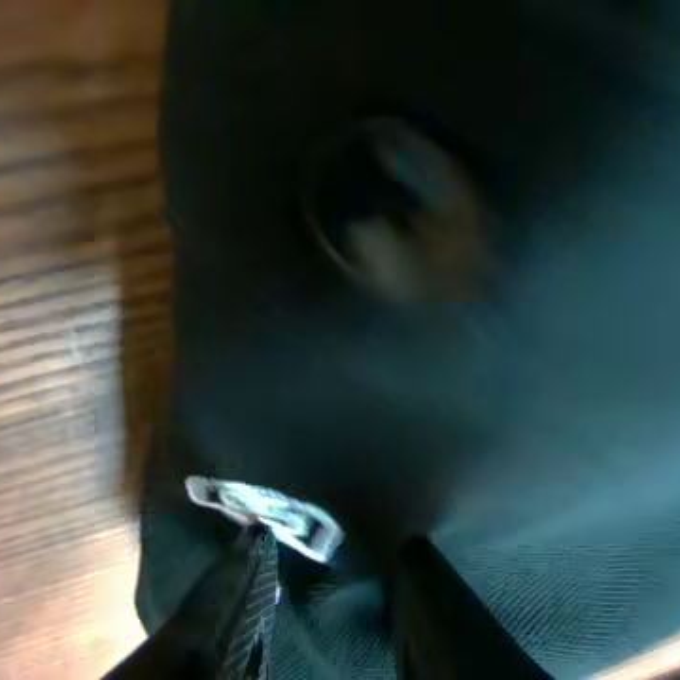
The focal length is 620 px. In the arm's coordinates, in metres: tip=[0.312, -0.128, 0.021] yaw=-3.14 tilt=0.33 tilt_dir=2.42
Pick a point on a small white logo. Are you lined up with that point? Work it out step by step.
Small white logo: pixel (265, 514)
Where the gripper would land: (308, 468)
Error right in the image ≈ -0.009 m
Error up in the image ≈ -0.007 m
Image right, in the arm's axes = (cos(yaw), sin(yaw)) = (cos(-3.14), sin(-3.14)) = (-1.000, -0.002)
Image up, in the arm's axes = (-sin(yaw), cos(yaw)) = (0.002, -1.000)
Move = error right * image right + error up * image up = -0.009 * (-1.000, -0.002) + (-0.007) * (0.002, -1.000) = (0.009, 0.007) m
Goal = tip + move = (0.312, -0.128) + (0.009, 0.007) = (0.321, -0.121) m
Distance to move = sqrt(0.009^2 + 0.007^2) = 0.011 m
Lined up (within 0.02 m)? 0.011 < 0.02, so yes
